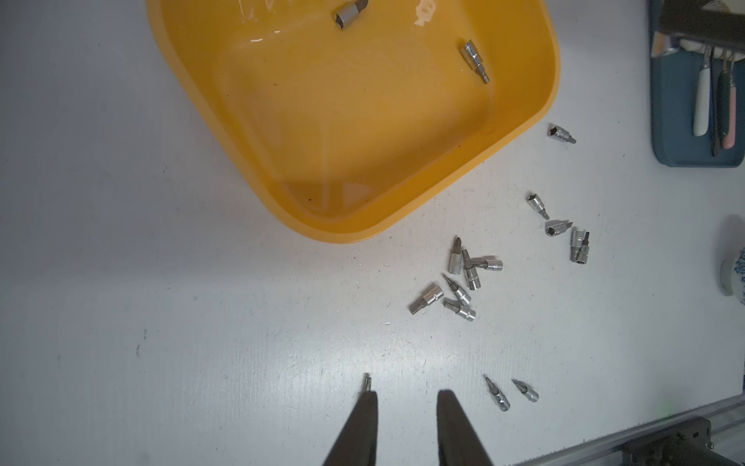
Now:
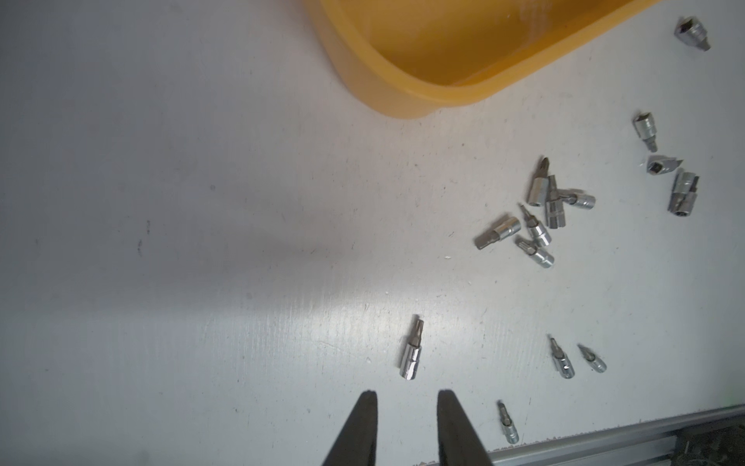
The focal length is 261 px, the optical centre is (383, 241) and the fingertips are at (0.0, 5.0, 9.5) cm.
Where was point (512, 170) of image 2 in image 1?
[433, 249]
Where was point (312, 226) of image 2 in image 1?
[274, 315]
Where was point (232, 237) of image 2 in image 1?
[210, 332]
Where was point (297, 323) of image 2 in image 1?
[265, 394]
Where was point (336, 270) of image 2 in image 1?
[295, 346]
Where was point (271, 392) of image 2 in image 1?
[245, 456]
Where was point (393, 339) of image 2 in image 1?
[348, 396]
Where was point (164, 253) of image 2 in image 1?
[156, 352]
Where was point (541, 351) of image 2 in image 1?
[479, 390]
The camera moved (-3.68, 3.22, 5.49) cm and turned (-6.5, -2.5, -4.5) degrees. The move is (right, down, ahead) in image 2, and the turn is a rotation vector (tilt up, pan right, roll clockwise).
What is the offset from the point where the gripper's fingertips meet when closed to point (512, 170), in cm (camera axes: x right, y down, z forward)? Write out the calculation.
Same point in image 1: (433, 249)
Lens distortion: small
Corrected for the turn = (433, 249) rotated by (6.5, 2.5, 4.5) degrees = (445, 224)
Parallax in x = 445 - 512 = -67 px
Pixels from centre = 445 - 383 = 62 px
Depth = (focal length * move right - pixels from centre * move ahead) / parallax = (261 * (-3.68) - 62 * 5.49) / (-67) = (-960.48 - 340.38) / (-67) = -1300.86 / (-67) = 19.4 cm
Right of the camera: about 9.5 cm
Down from the camera: about -5.0 cm
Offset = (right, down, depth) - fingertips = (9.5, -5.0, 19.4) - (0.0, 5.0, 9.5) = (9.5, -10.0, 9.9) cm
Is that point where the fingertips would close? no
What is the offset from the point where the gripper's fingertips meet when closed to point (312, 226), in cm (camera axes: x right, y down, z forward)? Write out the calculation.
Same point in image 1: (274, 315)
Lens distortion: small, but non-square pixels can throw off triangulation
Depth: about 15.9 cm
Right of the camera = (x - centre x) * depth / focal length = (312 - 383) * 15.9 / 261 = -4.3 cm
Down from the camera = (y - centre y) * depth / focal length = (226 - 241) * 15.9 / 261 = -0.9 cm
Offset = (right, down, depth) - fingertips = (-4.3, -0.9, 15.9) - (0.0, 5.0, 9.5) = (-4.3, -5.9, 6.4) cm
Is that point where the fingertips would close? no
